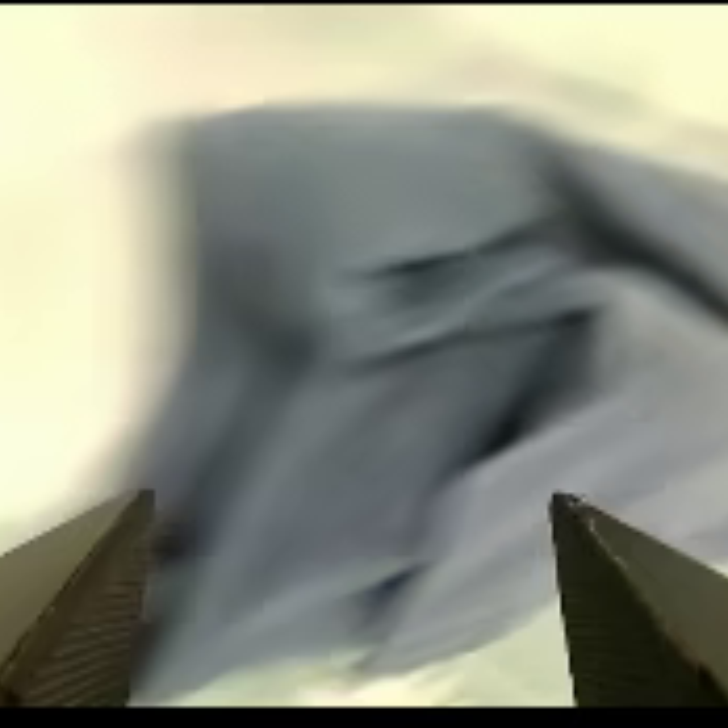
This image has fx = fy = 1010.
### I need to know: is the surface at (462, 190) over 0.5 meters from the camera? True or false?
false

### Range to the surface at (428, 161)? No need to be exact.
0.25 meters

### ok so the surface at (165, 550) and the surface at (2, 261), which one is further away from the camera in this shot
the surface at (165, 550)

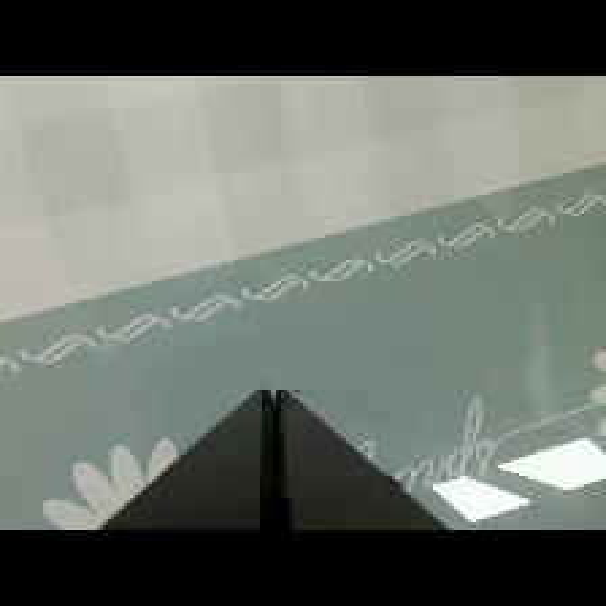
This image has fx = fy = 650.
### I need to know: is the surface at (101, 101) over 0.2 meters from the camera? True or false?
true

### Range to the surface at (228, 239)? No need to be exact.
0.31 meters

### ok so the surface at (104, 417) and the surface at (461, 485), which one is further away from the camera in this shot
the surface at (461, 485)

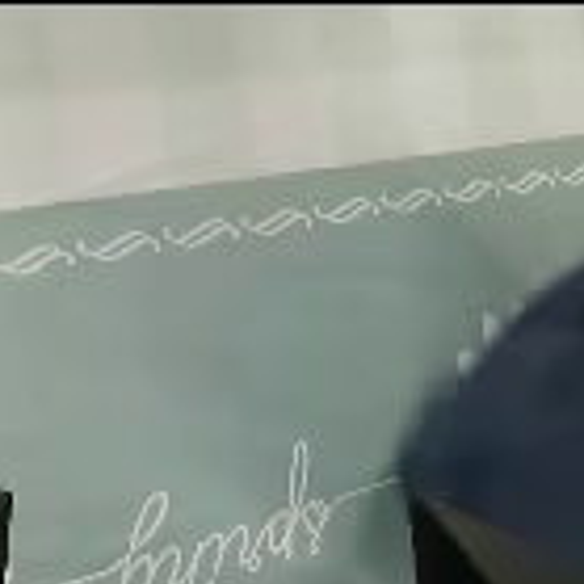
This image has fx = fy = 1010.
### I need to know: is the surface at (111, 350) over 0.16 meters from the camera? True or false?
true

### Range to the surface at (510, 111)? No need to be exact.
0.49 meters

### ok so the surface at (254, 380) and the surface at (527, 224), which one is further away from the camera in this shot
the surface at (527, 224)

